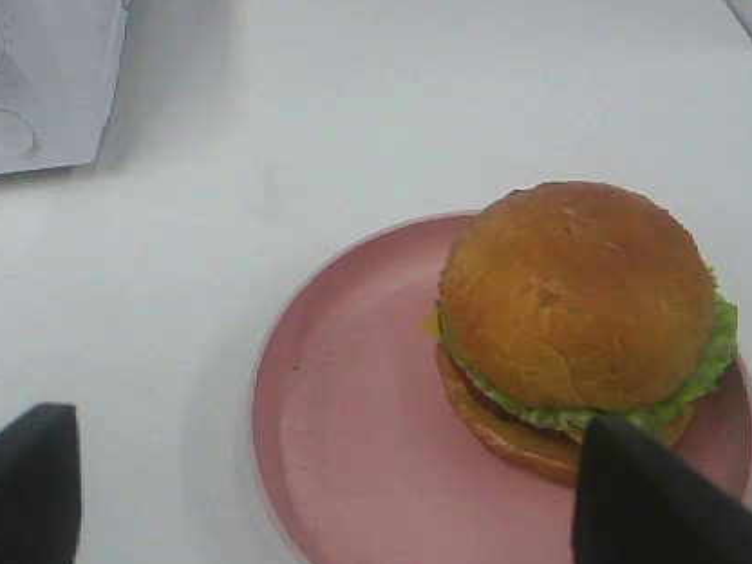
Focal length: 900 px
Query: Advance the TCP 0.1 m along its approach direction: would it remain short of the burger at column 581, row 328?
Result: Yes.
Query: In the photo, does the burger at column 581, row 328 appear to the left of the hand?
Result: No.
